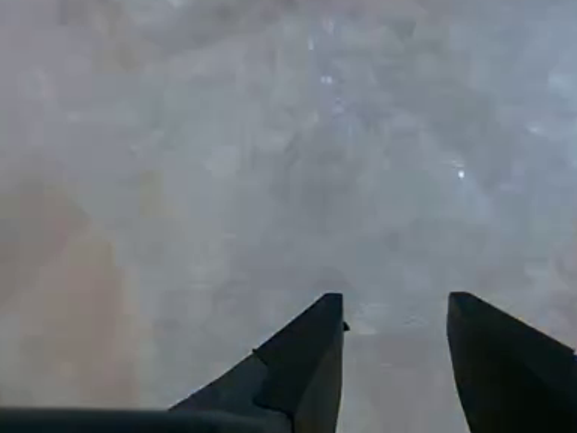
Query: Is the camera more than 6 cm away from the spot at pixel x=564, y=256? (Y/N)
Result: Y.
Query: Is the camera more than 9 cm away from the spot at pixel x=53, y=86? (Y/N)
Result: Y.
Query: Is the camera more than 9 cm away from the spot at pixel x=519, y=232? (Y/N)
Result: Y.
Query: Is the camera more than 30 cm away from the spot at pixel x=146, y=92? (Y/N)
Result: N.
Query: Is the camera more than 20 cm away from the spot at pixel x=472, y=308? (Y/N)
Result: N.
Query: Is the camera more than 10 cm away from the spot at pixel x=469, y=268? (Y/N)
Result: Y.
